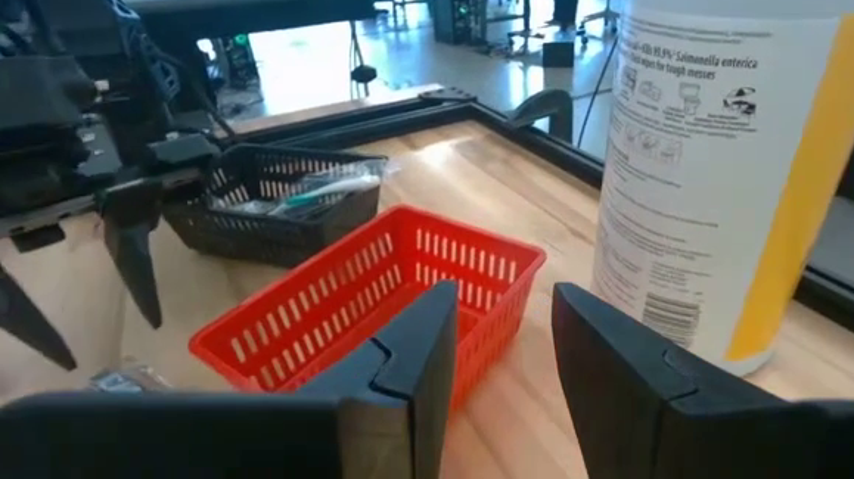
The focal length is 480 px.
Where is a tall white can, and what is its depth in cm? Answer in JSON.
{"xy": [761, 27], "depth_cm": 16.5}
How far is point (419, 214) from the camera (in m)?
0.310
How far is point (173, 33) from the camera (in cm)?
72.2
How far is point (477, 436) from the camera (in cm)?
23.3
